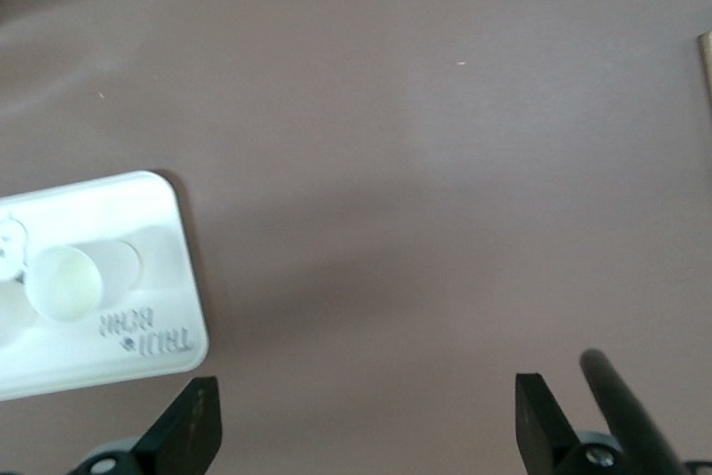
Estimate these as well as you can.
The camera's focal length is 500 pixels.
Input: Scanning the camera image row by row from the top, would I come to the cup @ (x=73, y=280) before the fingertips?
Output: Yes.
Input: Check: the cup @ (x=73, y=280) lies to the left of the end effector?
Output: yes
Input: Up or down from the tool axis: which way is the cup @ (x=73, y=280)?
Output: Move down.
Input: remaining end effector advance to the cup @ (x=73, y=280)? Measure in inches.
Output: About 12.1 in along the axis.
